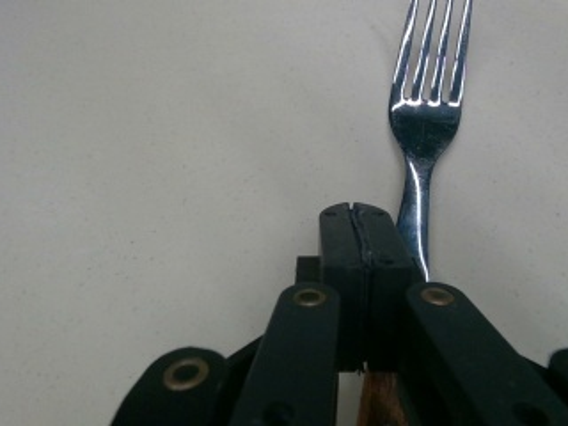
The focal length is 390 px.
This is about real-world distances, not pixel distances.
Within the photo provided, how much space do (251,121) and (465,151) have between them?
7.3 cm

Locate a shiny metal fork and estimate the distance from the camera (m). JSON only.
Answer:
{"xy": [425, 107], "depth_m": 0.128}

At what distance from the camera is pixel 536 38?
0.131 m

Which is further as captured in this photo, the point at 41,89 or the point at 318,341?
the point at 41,89

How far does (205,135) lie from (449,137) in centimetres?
8.3

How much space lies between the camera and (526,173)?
0.376 feet

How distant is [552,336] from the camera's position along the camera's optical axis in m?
0.097

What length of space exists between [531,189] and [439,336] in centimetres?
7.9

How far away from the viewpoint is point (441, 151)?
0.121 metres

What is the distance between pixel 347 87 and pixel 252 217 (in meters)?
0.057

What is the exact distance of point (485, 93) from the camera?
0.416ft

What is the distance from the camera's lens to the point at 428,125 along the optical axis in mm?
125

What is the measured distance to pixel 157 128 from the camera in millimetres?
142

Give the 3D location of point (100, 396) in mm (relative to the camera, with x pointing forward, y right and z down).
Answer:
(112, -51, 51)

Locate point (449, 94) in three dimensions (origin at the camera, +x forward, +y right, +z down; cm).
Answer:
(12.8, 5.7, -4.1)

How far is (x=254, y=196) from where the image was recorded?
0.127 m

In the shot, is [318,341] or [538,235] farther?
[538,235]
